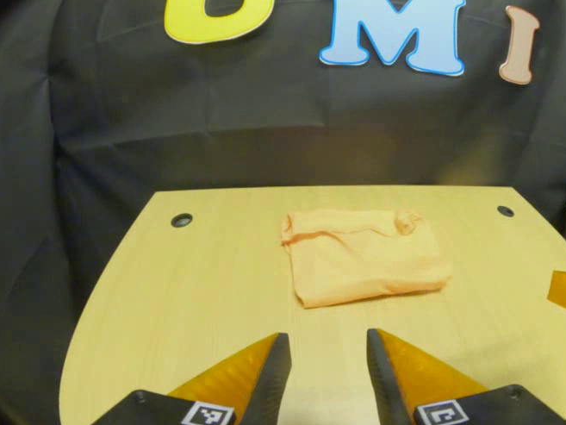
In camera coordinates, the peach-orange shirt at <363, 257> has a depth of 44.7 cm.
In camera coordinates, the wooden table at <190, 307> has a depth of 45.1 cm.
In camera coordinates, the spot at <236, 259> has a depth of 55.0 cm.
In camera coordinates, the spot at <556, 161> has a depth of 54.0 cm.
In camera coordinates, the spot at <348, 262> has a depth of 44.8 cm.
